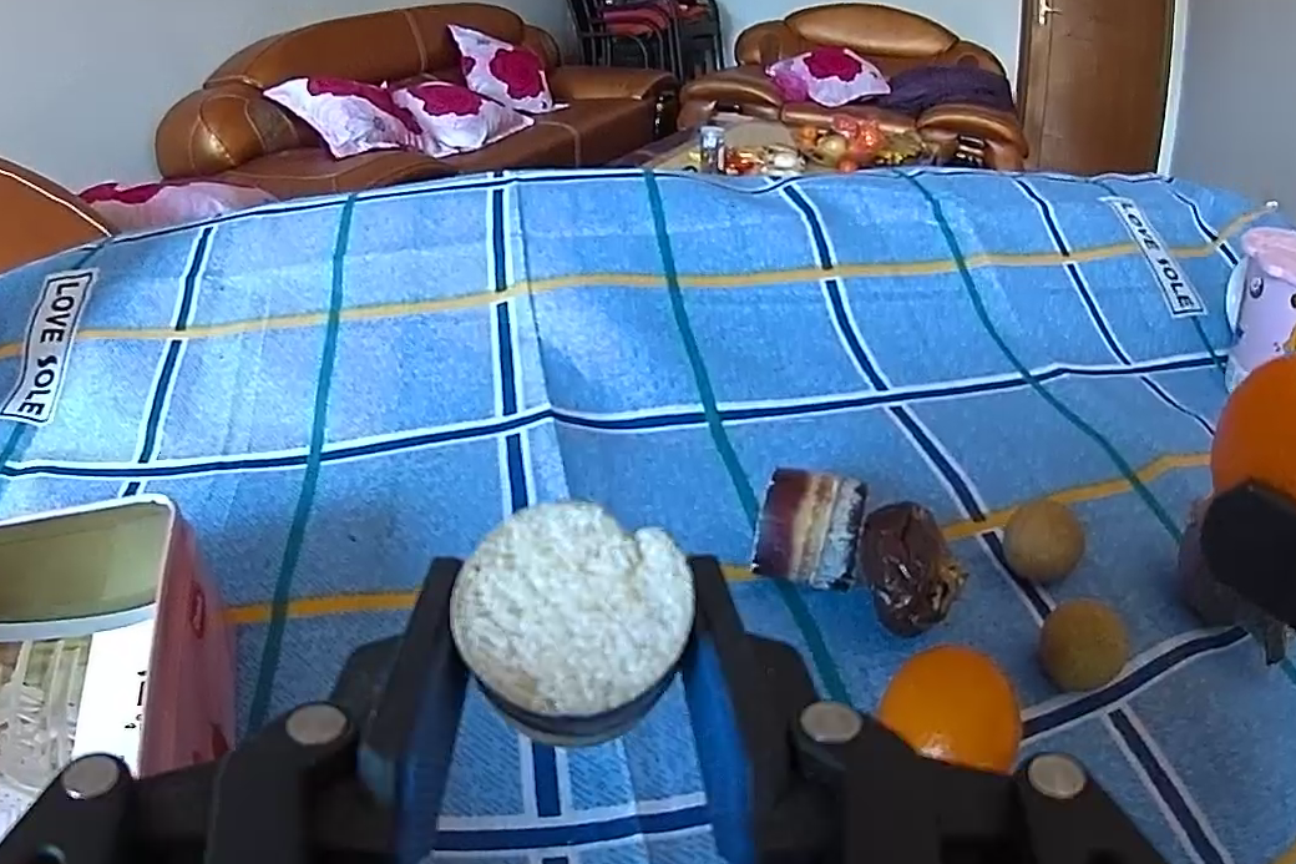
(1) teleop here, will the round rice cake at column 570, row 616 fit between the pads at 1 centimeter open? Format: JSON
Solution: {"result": false}
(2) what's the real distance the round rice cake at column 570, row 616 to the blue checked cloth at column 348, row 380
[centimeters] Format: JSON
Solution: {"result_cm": 23.2}
